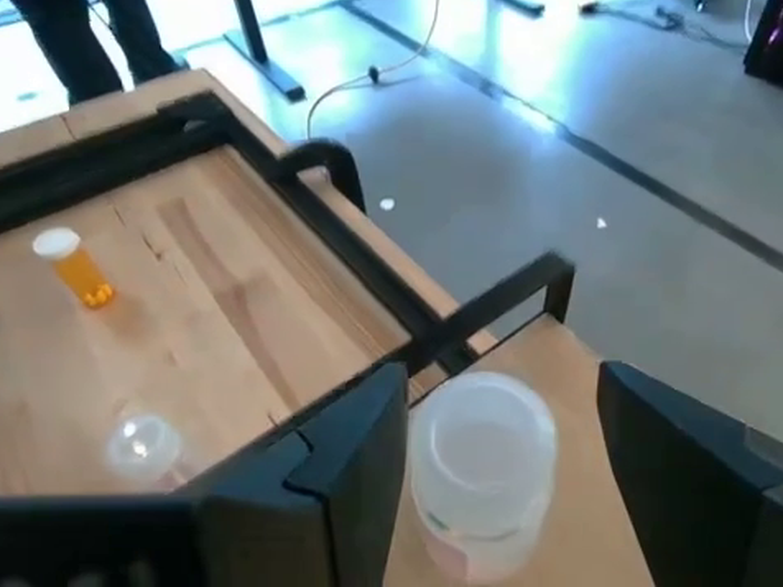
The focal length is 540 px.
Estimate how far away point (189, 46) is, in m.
2.546
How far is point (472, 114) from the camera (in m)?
2.153
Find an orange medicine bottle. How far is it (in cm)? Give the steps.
Pixel: (58, 242)
Endpoints: (45, 231), (109, 300)
Apparent size = √((109 - 45)² + (300 - 231)²) = 94 px
Real size ≈ 6.3 cm
Distance from the camera = focal length · real size / apparent size = 540 · 6.3 / 94 = 36.2 cm
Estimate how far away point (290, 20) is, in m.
2.725
